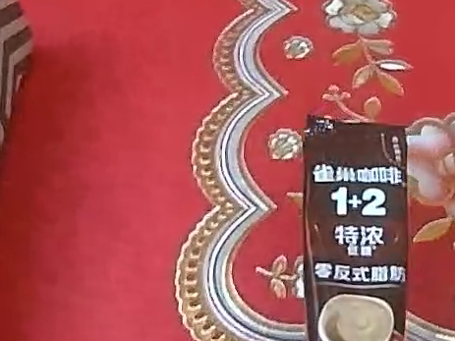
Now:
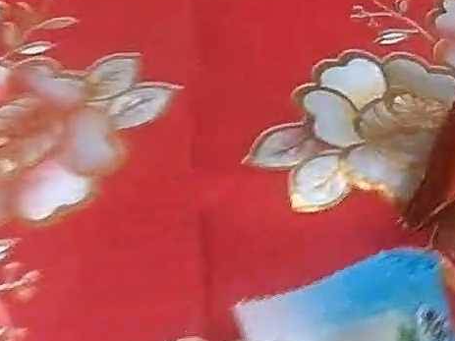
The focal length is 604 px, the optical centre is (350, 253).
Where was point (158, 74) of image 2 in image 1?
out of view
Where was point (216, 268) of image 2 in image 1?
out of view
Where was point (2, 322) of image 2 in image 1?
out of view
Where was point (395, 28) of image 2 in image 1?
out of view
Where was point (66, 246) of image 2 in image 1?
out of view
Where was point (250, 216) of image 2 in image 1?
out of view
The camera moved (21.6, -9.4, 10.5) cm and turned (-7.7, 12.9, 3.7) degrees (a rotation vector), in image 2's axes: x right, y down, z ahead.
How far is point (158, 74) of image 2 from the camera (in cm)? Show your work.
In image 1: out of view, so can't triangulate
Estimated depth ~ 16.1 cm
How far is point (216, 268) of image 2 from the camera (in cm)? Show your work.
In image 1: out of view, so can't triangulate
Estimated depth ~ 14.5 cm
